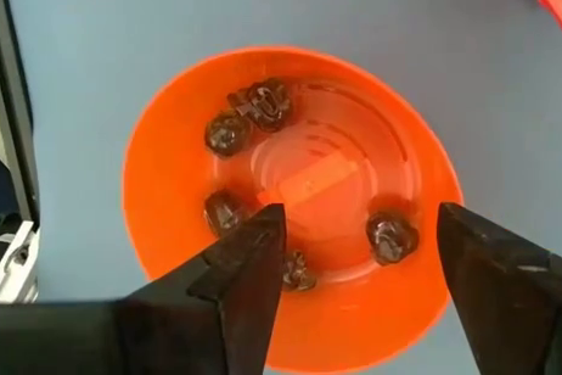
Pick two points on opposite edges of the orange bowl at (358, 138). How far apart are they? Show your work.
True size ≈ 11.3 cm
Edges: (155, 98), (442, 309)
Apparent size = √((442 − 155)² + (309 − 98)²) = 356 px
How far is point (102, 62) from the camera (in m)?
0.17
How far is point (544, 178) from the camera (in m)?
0.15
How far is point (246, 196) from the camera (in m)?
0.17
